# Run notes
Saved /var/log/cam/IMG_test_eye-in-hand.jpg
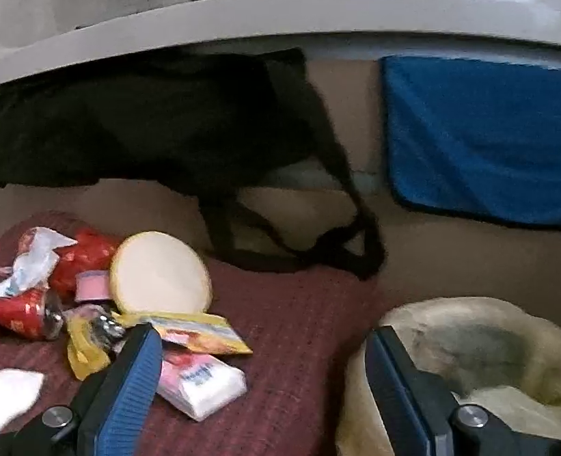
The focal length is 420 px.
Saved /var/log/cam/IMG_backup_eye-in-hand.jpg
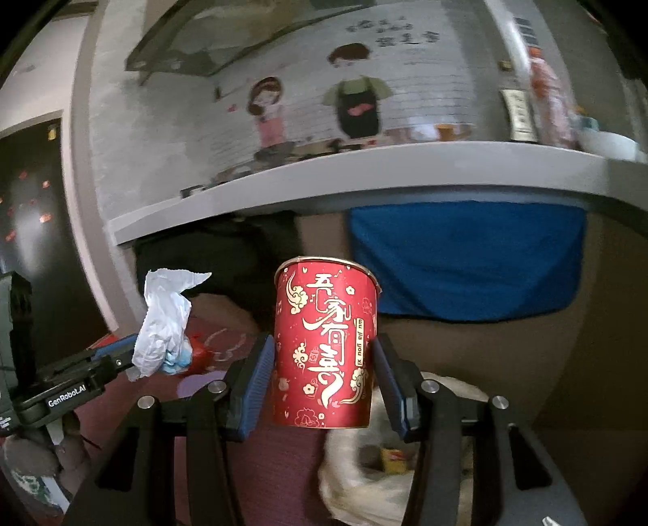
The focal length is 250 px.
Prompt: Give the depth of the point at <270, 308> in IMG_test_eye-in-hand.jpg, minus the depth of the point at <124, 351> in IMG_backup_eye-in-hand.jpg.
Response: 306 mm.

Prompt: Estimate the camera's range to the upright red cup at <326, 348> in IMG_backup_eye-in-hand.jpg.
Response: 105 mm.

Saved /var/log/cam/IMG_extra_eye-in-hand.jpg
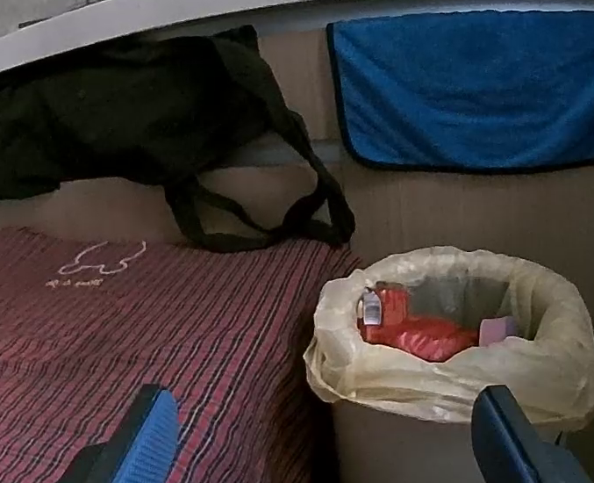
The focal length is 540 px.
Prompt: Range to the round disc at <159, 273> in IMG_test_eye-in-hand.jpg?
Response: 407 mm.

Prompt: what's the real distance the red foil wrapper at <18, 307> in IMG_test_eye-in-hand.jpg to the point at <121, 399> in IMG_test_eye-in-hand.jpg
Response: 344 mm.

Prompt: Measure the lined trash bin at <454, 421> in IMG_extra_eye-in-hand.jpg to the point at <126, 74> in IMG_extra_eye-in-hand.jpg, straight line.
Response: 554 mm.

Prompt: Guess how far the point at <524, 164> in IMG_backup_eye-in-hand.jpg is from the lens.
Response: 197 mm.

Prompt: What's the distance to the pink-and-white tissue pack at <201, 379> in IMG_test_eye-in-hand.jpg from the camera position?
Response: 305 mm.

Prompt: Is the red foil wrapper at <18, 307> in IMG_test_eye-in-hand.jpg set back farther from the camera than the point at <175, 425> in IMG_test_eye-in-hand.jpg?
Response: Yes.

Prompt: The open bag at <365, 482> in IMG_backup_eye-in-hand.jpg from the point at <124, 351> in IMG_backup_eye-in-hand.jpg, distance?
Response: 274 mm.

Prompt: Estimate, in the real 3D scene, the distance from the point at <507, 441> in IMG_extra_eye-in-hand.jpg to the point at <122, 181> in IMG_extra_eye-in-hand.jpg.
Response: 703 mm.

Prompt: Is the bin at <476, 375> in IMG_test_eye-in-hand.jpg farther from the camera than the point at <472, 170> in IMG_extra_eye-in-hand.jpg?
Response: No.

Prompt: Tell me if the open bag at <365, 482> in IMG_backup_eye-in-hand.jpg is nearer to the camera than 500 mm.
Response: Yes.

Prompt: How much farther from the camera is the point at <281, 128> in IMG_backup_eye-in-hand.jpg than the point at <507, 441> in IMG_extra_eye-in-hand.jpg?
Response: 802 mm.

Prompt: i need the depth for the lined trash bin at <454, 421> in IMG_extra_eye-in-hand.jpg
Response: 346 mm.

